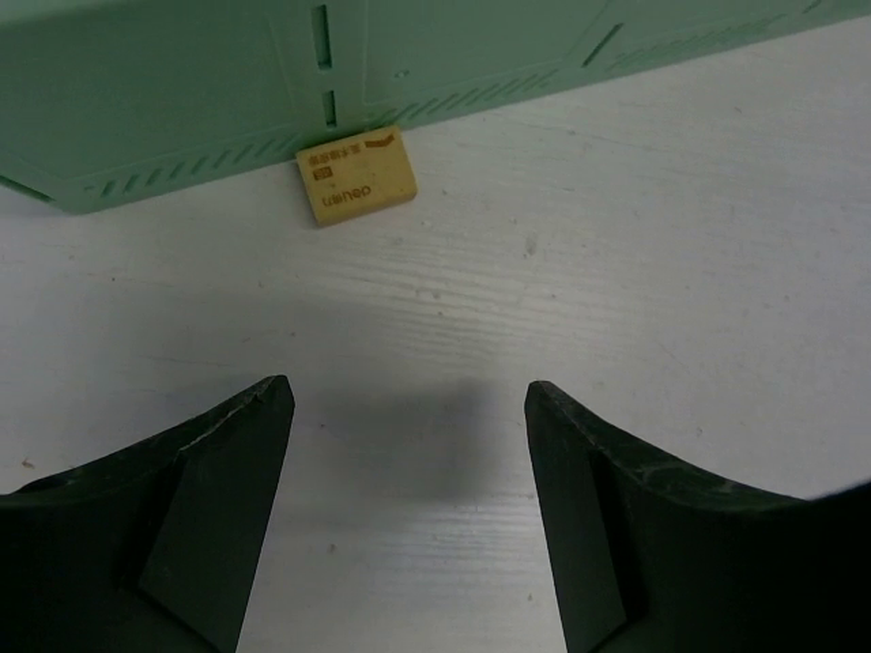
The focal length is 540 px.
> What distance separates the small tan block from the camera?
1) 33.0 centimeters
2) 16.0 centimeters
2
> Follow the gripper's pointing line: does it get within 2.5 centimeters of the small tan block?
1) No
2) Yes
1
